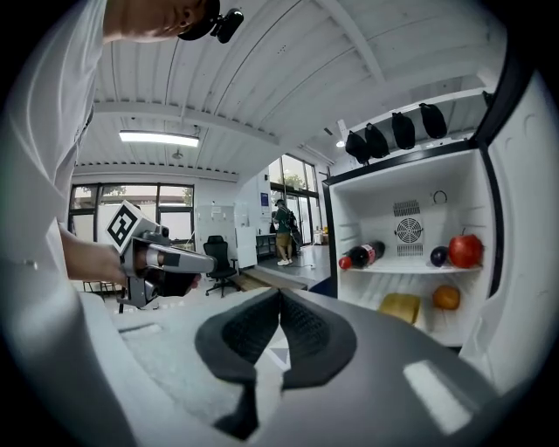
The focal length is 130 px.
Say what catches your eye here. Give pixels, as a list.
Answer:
- orange (446,298)
- yellow container (401,306)

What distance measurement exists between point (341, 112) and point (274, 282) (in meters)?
3.06

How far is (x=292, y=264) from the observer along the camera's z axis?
10.138 feet

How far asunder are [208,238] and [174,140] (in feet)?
6.27

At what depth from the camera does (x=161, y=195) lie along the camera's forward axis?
2664 millimetres

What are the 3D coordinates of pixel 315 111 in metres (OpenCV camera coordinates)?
(0.545, -1.724, 1.647)

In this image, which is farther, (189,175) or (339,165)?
(339,165)

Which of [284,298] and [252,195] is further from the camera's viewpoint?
[252,195]

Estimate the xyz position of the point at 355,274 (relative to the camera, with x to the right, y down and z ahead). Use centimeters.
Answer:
(23.8, 16.7, 37.3)

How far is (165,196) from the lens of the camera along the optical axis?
2738mm

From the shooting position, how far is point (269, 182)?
4497 millimetres

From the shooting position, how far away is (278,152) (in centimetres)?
248.3

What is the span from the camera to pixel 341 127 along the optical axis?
92.9 centimetres

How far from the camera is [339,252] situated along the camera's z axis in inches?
13.34

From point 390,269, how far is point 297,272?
237.6cm

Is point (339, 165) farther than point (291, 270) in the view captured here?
Yes

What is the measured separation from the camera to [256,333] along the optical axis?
0.243ft

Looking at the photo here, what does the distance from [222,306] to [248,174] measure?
373.9 cm
